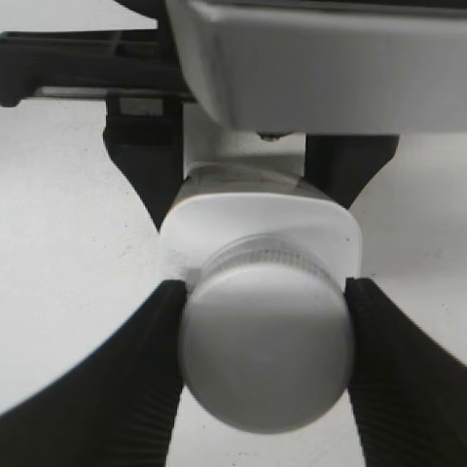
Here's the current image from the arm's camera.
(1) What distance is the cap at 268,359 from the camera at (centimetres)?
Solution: 9.7 centimetres
